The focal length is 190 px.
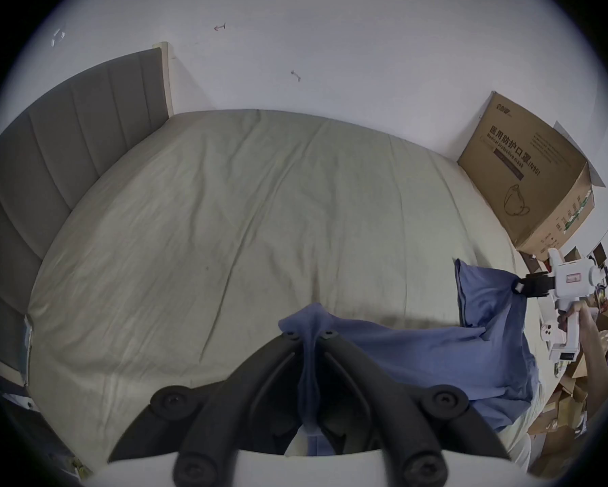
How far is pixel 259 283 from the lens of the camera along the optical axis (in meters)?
0.250

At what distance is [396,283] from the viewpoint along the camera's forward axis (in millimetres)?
278

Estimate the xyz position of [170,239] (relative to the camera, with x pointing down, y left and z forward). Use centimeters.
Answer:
(-0.7, 21.7, 26.6)

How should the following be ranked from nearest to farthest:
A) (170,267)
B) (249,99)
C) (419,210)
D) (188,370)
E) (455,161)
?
(188,370), (170,267), (419,210), (249,99), (455,161)

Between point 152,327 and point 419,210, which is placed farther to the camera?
point 419,210

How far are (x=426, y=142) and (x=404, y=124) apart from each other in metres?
0.165

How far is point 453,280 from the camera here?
0.979 feet

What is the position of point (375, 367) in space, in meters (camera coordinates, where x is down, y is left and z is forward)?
(0.049, -0.028, 0.062)

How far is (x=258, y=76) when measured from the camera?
577 mm

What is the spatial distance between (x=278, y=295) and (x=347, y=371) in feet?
0.614

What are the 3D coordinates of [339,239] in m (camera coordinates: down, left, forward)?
(-0.007, -0.059, 0.314)

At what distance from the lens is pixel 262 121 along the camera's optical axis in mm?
587

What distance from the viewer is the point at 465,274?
1.008ft

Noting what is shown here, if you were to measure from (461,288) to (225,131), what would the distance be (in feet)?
2.441

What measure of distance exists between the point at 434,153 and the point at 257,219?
3.062 feet

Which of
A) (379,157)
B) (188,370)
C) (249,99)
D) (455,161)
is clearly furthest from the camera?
(455,161)

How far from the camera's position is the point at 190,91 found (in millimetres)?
591

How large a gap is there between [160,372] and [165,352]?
0.090 feet

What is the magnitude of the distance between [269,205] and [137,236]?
250 mm

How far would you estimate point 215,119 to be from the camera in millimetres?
579

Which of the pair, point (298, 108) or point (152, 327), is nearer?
point (152, 327)

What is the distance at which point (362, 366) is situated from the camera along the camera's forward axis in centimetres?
6.4

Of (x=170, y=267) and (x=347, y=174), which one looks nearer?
(x=170, y=267)
